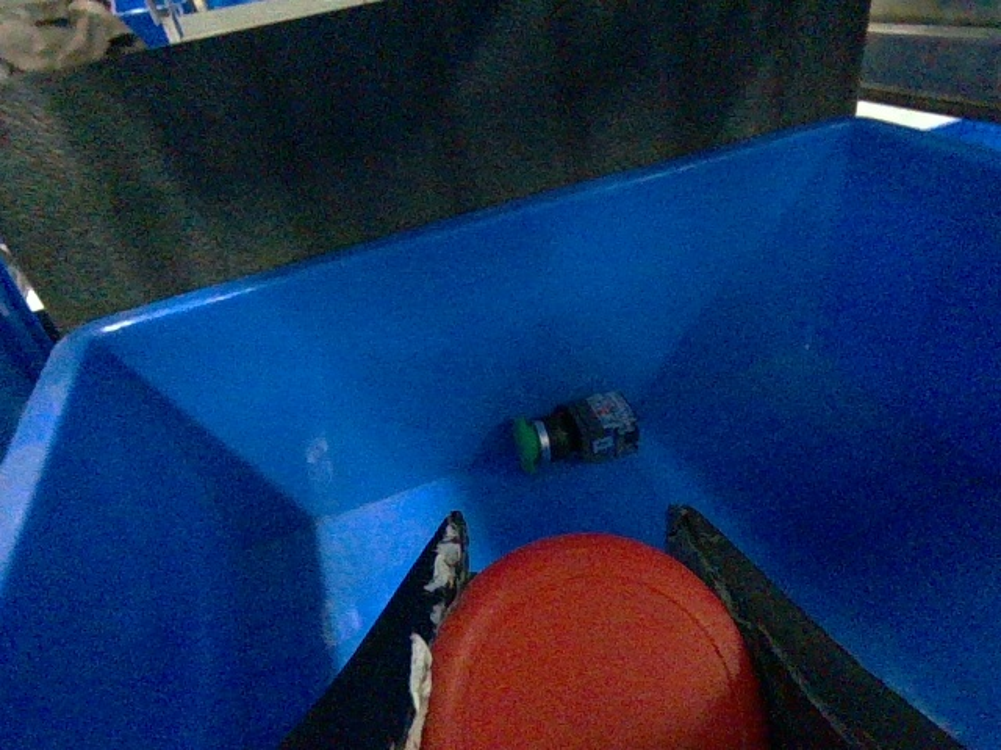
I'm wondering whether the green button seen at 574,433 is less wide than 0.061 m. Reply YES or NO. YES
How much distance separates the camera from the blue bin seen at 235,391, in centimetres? 32.3 cm
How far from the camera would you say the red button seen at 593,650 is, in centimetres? 6.9 cm
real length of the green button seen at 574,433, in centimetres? 7.4 cm
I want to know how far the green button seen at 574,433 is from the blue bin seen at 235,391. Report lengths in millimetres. 192 mm
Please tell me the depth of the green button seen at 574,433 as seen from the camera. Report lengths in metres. 0.388 m
